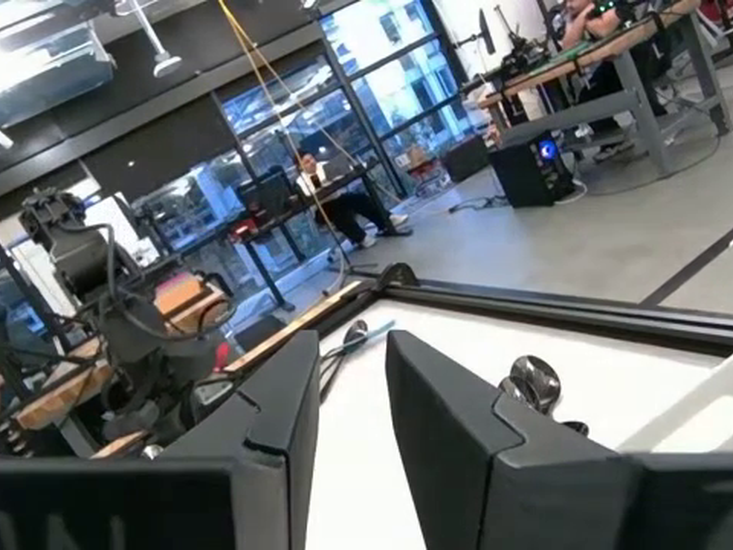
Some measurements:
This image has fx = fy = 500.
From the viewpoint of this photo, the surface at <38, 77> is 3.55 meters away.
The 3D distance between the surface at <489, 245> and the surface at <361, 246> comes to 1.67 meters.
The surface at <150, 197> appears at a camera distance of 4.19 meters.
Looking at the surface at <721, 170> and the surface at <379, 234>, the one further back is the surface at <379, 234>.
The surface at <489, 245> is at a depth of 3.51 meters.
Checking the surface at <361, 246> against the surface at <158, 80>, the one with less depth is the surface at <158, 80>.
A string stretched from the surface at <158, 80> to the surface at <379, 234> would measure 2.46 meters.
